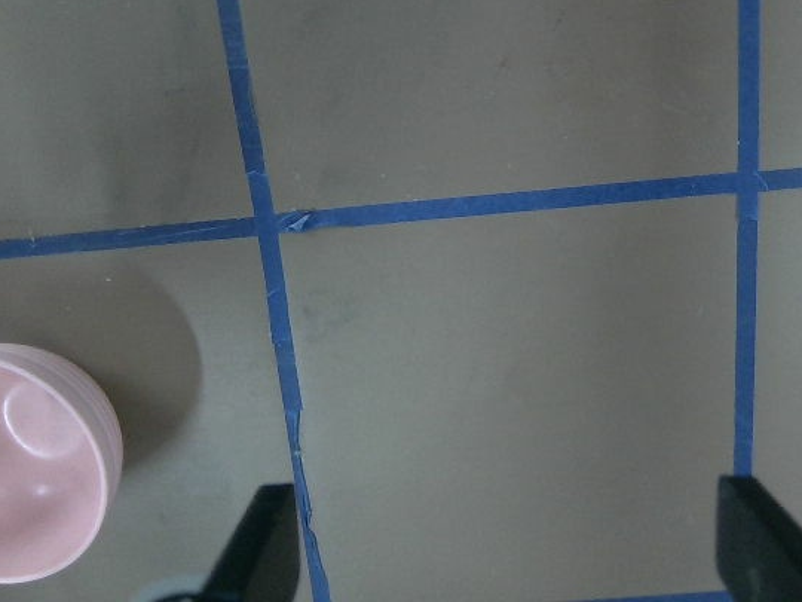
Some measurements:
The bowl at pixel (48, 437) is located 31.6 cm from the end effector's fingertips.
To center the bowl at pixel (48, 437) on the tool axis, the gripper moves 23.2 cm left and 6.7 cm down.
